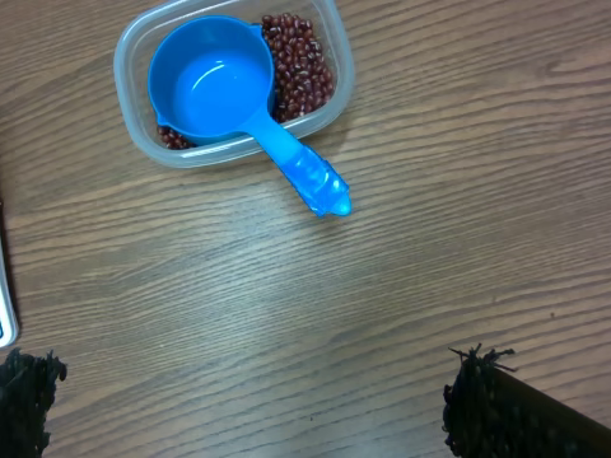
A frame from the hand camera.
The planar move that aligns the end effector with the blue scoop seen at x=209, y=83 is four centimetres left and four centimetres up.
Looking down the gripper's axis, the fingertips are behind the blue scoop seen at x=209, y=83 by twenty-seven centimetres.
